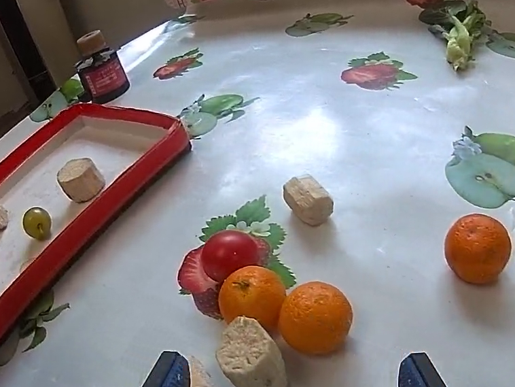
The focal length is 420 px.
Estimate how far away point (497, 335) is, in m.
0.188
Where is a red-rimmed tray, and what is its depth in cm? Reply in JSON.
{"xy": [131, 146], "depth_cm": 36.8}
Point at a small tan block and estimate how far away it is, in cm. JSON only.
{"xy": [305, 196], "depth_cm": 24.8}
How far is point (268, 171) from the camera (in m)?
0.305
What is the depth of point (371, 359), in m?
0.195
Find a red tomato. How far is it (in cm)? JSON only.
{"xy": [229, 251], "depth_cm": 22.5}
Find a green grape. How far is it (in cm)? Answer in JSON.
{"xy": [37, 220], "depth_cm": 29.2}
